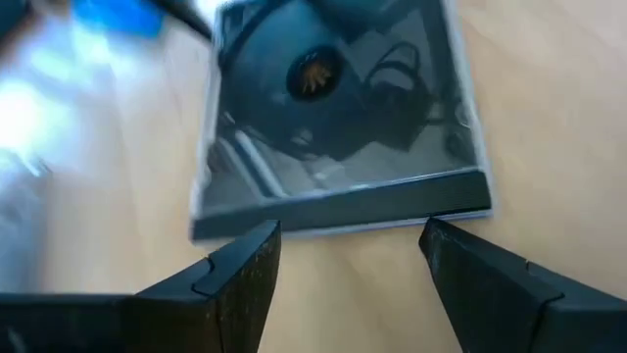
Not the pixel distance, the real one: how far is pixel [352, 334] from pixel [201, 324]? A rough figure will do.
about 8 centimetres

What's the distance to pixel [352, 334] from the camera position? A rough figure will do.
about 12 centimetres

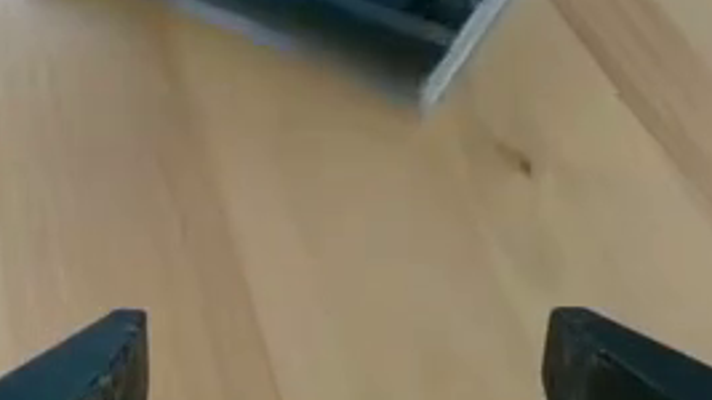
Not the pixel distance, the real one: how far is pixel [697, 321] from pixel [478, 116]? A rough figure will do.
about 6 centimetres

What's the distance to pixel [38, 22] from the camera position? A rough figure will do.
about 21 centimetres

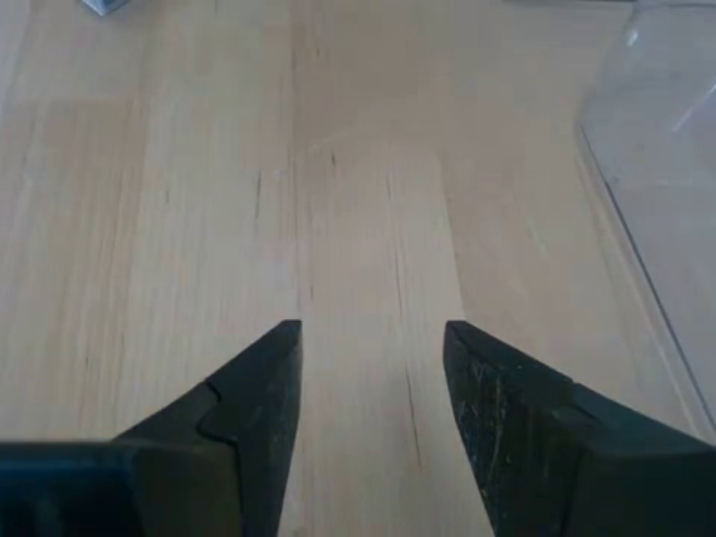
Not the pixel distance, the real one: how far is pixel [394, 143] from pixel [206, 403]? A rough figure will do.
about 12 centimetres

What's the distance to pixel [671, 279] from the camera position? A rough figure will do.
about 15 centimetres

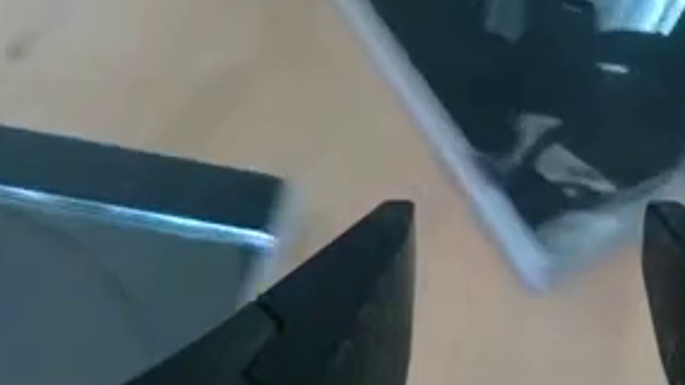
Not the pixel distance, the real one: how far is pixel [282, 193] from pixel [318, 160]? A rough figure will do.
about 2 centimetres

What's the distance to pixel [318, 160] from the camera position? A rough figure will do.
about 17 centimetres

